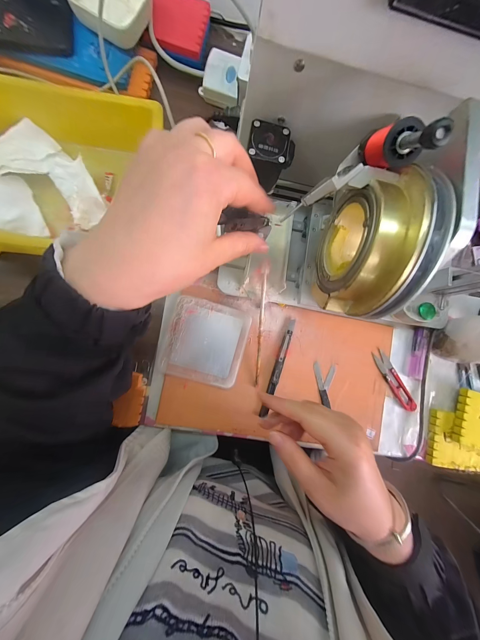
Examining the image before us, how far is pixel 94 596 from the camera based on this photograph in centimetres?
14.4

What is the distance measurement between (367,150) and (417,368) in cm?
32.2

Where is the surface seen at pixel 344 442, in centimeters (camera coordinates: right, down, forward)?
(8.4, 9.9, 19.0)

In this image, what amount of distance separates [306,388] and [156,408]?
0.682 ft

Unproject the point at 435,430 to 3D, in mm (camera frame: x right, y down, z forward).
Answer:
(293, 165, 354)

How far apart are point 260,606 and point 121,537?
0.385 ft

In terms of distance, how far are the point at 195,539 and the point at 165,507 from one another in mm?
36

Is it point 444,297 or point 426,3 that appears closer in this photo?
point 426,3

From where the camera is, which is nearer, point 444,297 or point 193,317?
point 193,317

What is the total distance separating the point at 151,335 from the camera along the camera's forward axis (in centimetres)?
31.9

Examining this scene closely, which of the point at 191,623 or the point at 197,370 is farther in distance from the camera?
the point at 197,370

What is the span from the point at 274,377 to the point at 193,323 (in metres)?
0.134

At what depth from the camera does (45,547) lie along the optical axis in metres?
0.136

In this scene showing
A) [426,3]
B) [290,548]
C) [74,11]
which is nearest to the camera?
[426,3]

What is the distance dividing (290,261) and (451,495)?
65.58 inches

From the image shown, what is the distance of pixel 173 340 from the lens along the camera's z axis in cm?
31.6

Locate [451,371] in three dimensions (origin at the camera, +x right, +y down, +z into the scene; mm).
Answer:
(337, 82, 376)

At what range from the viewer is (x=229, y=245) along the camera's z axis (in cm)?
16.8

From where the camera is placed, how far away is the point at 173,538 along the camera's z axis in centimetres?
19.4

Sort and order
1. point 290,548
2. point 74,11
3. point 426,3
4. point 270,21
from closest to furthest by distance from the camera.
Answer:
1. point 426,3
2. point 270,21
3. point 290,548
4. point 74,11

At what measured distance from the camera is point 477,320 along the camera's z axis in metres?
0.314

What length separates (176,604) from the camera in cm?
16.1

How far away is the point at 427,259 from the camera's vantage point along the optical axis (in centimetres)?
15.6
